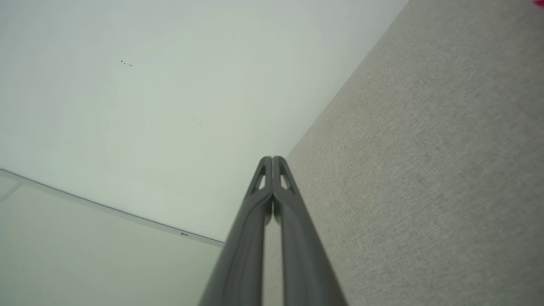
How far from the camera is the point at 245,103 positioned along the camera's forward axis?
63.2cm

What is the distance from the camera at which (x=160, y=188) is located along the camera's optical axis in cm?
89.1

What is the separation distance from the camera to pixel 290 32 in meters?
0.513

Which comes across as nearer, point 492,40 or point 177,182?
point 492,40

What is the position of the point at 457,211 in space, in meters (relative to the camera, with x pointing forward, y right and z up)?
(0.142, 0.132, -0.043)

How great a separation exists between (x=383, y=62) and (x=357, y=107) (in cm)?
7.2

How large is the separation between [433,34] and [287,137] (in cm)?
49.3

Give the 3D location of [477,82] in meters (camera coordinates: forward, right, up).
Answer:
(0.161, 0.167, 0.056)

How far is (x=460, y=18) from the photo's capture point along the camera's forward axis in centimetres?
19.9

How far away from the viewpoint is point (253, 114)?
653 millimetres

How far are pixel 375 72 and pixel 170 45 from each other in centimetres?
52.0

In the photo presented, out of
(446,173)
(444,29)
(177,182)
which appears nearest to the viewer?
(446,173)

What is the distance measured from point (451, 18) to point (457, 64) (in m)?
0.071

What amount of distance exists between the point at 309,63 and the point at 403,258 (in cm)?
50.4

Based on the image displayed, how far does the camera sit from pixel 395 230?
17.7cm

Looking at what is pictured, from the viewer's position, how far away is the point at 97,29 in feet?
1.777

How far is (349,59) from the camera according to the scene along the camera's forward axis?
0.539 m

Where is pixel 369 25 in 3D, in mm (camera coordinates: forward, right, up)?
(490, 235, 301)

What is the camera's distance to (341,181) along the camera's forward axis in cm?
26.6

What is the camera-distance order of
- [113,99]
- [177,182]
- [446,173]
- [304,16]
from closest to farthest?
[446,173]
[304,16]
[113,99]
[177,182]

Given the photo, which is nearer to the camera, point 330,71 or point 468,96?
point 468,96

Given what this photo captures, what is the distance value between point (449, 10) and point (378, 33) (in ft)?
1.037
